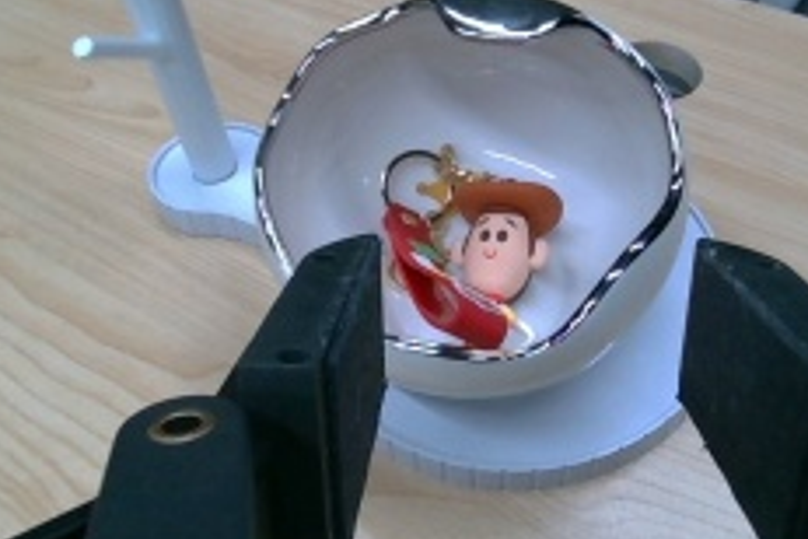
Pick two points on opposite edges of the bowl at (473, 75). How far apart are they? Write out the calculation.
Actual size ≈ 13.4 cm
Edge pixels: (327, 35), (628, 327)
Size in pixels = sqrt((628 - 327)^2 + (327 - 35)^2) = 419 px
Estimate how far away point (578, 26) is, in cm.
23.3
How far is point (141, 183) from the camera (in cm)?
35.5
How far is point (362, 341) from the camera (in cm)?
8.9
